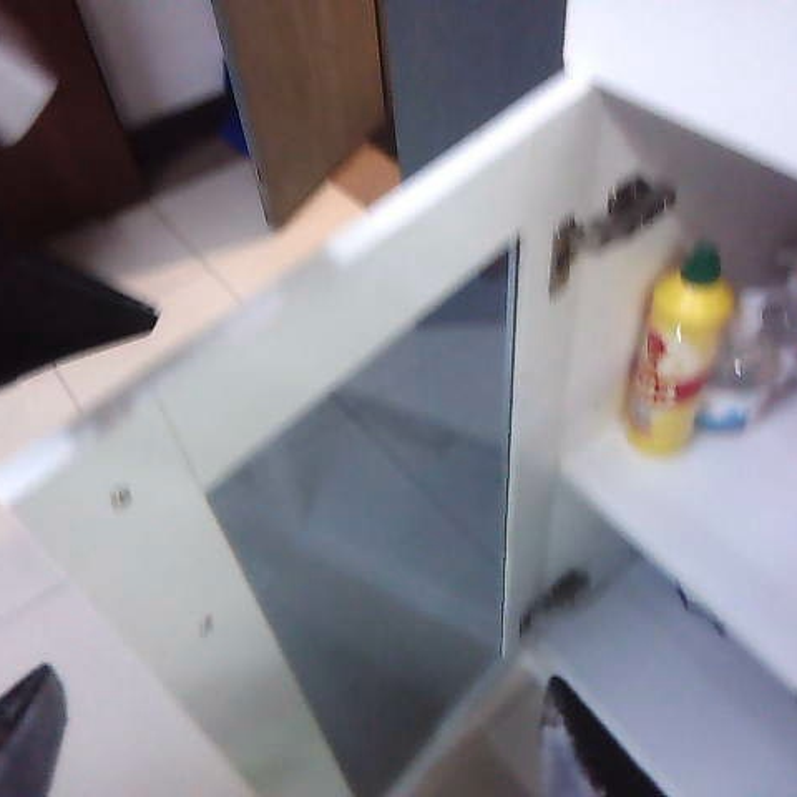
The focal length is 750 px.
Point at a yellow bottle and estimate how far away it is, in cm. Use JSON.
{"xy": [691, 303], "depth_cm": 59.1}
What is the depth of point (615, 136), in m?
0.48
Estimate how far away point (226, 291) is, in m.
1.75
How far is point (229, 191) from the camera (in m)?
2.02
